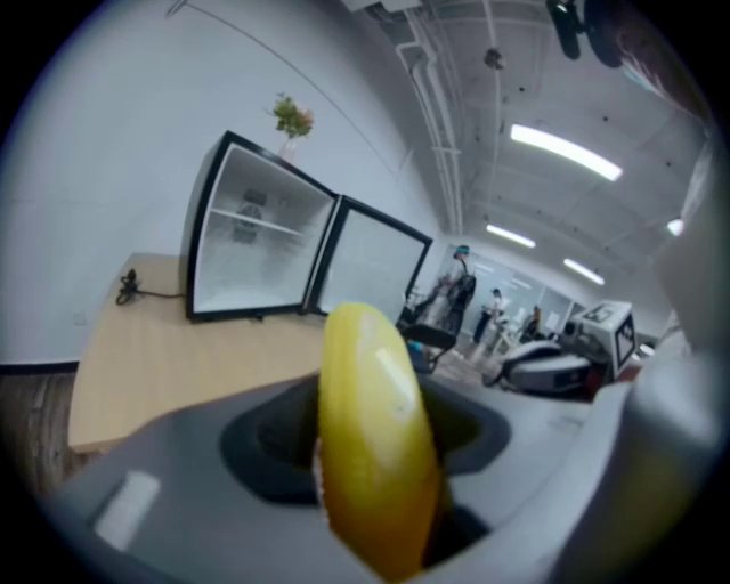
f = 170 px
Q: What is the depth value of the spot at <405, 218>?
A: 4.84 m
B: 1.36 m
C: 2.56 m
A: C
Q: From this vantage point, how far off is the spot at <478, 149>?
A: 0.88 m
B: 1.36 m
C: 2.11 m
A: C
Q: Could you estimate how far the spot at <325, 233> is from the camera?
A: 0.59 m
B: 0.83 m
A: A
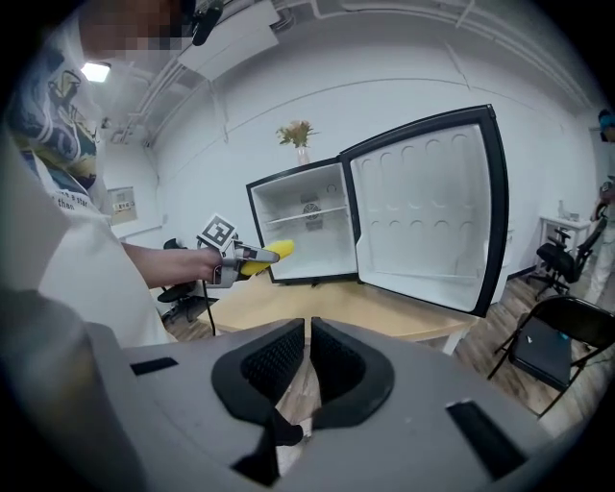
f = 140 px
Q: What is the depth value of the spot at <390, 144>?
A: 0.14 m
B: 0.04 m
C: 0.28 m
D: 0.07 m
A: C
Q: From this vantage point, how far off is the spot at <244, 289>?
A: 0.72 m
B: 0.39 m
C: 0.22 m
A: A
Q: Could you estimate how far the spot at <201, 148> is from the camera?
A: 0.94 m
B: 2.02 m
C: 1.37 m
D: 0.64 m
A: C
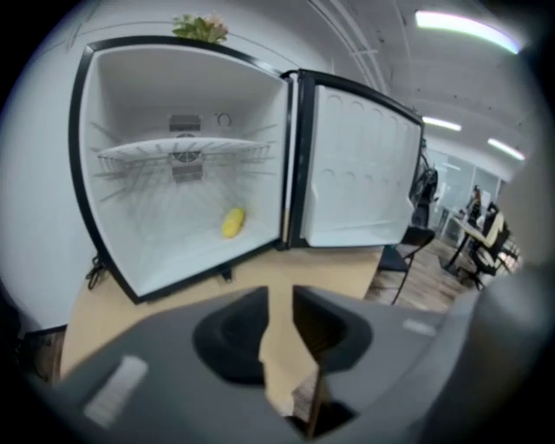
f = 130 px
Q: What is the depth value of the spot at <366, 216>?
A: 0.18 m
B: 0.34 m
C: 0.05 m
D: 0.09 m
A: B
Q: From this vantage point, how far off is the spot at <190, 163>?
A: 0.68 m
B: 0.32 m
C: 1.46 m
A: B
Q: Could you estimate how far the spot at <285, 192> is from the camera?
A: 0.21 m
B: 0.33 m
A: B
